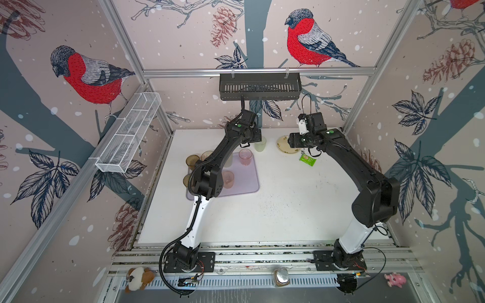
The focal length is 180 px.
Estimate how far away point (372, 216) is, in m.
0.481
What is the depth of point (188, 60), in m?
0.916
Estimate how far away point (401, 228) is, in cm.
80.9
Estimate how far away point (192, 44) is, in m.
0.867
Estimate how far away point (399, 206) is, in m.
0.818
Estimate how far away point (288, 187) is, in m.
0.959
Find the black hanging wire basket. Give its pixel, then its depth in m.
(233, 86), 0.952 m
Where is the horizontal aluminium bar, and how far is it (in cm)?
(323, 70), 92.9 cm
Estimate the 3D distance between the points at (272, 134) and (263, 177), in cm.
34.3
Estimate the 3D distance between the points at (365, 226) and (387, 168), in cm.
51.2
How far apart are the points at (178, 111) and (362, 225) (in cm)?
108.6
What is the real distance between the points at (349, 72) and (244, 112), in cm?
59.7
